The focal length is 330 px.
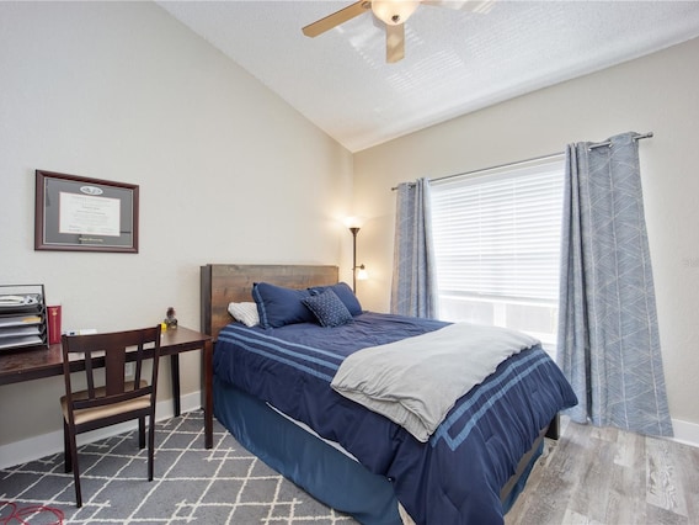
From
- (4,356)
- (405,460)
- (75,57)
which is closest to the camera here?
(405,460)

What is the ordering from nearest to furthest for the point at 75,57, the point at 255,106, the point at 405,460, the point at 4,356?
1. the point at 405,460
2. the point at 4,356
3. the point at 75,57
4. the point at 255,106

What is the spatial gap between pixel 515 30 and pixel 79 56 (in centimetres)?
306

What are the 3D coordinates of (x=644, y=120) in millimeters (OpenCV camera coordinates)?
(2194, -1064, 2622)

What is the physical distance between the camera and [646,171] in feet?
8.56

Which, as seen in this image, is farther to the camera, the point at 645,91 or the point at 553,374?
the point at 645,91

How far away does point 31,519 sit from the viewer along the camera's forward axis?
1.51 meters

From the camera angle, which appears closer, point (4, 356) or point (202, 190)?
point (4, 356)

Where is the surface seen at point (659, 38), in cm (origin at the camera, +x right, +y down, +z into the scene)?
(219, -159, 249)

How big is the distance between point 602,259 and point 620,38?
1584mm

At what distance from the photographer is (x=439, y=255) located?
3721 mm

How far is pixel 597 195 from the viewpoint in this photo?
8.89ft

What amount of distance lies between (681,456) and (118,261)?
4.00 meters

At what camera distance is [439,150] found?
12.1ft

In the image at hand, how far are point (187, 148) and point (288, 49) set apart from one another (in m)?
1.23

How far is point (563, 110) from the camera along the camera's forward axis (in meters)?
2.96

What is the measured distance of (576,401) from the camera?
2268mm

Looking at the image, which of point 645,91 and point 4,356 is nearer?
point 4,356

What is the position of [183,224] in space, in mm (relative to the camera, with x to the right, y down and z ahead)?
(-1394, -315, 2735)

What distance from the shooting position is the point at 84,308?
7.19 ft

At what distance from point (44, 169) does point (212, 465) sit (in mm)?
2141

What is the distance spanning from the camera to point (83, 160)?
2202 millimetres

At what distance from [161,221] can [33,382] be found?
133cm
